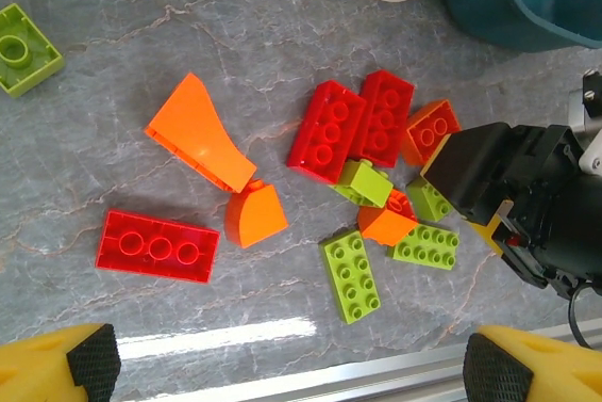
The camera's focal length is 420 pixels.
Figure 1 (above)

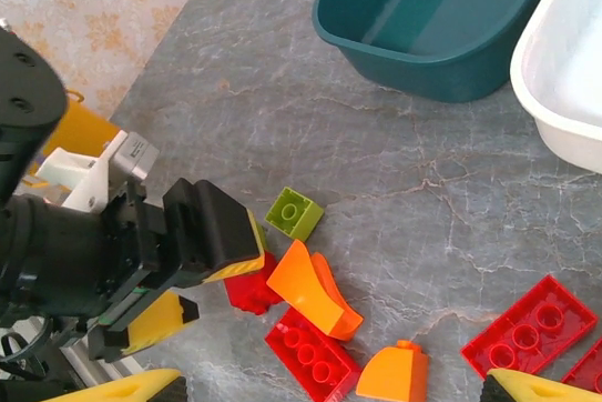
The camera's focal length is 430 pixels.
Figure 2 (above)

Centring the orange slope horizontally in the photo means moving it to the left.
